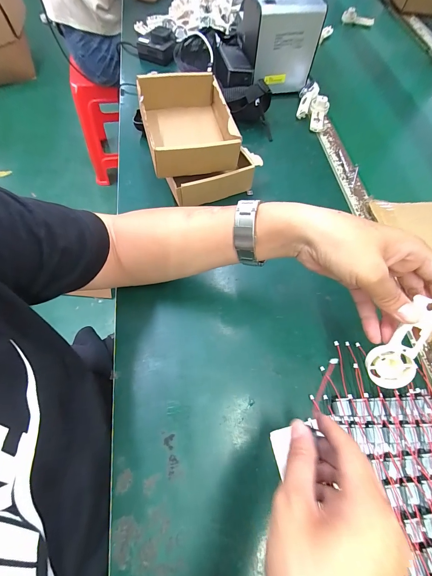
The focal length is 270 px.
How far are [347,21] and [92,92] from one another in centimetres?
92.4

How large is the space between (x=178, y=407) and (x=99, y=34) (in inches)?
45.76

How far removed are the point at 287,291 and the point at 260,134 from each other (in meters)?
0.34

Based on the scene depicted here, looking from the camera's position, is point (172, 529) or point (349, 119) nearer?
point (172, 529)

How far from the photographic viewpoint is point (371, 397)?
0.32 metres

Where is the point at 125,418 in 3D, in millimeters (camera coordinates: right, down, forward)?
(-109, 157, 326)

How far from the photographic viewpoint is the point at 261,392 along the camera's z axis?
0.34 meters

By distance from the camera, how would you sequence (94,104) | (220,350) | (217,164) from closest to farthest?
1. (220,350)
2. (217,164)
3. (94,104)

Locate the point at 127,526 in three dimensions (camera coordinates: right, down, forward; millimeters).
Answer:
(-91, 247, 281)

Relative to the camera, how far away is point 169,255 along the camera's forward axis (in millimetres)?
312

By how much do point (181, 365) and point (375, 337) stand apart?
0.738 ft

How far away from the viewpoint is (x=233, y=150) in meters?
0.40

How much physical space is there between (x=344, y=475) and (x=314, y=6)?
73.9 centimetres

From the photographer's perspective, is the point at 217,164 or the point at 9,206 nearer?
the point at 9,206

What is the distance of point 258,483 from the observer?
29.6 centimetres

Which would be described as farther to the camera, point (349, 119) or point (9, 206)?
point (349, 119)

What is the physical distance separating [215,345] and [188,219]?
0.553 ft

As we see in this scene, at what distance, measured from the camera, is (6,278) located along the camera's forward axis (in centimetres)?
21.3

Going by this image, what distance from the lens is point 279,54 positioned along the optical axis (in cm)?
53.9

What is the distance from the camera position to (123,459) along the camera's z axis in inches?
12.03

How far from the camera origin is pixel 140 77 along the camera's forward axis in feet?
1.43

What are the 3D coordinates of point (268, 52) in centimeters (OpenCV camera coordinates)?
(10.3, -46.6, 53.0)

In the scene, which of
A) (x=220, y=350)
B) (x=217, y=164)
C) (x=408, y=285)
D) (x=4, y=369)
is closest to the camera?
(x=4, y=369)
